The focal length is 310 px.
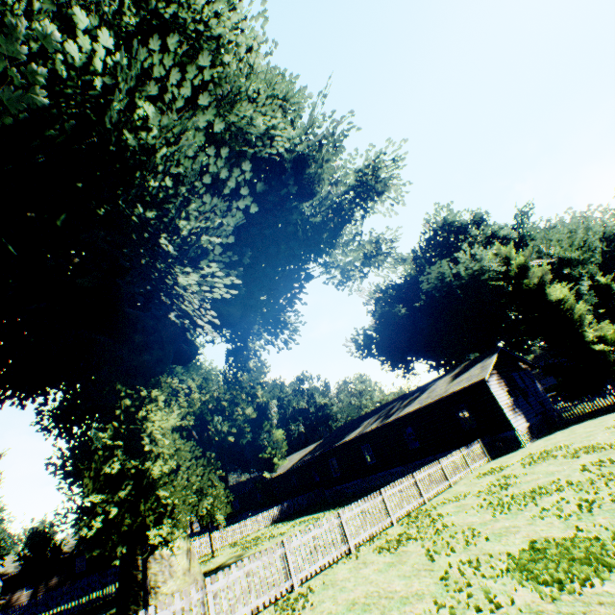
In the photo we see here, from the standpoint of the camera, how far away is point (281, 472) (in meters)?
42.4

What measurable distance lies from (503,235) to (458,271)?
1275 centimetres

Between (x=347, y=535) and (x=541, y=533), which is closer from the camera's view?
(x=541, y=533)

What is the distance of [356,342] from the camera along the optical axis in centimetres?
3900

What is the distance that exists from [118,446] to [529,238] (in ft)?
170

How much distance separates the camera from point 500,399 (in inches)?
816

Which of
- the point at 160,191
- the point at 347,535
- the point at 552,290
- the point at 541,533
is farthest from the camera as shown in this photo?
the point at 552,290

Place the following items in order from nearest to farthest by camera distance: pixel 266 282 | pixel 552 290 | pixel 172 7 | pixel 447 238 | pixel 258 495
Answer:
pixel 172 7 → pixel 266 282 → pixel 552 290 → pixel 447 238 → pixel 258 495

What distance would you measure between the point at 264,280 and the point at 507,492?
16.8 m

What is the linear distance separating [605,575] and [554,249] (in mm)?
41799

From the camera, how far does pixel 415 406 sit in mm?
23797

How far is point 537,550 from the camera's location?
19.9ft

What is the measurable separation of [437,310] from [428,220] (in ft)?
57.6

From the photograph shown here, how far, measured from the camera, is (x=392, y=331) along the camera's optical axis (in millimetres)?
38000

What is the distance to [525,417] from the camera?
2138 centimetres

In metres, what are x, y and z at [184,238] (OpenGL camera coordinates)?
(-4.97, 2.76, -12.37)

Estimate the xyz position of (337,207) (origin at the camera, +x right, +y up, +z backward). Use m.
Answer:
(2.60, 8.62, -26.41)

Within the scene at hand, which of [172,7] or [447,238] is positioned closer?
[172,7]

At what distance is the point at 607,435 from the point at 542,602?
44.5 feet

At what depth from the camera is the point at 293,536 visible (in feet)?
32.7

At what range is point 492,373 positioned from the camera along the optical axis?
884 inches

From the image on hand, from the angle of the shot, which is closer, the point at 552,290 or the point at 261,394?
the point at 552,290

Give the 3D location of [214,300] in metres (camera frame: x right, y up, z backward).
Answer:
(-9.13, 0.71, -30.28)
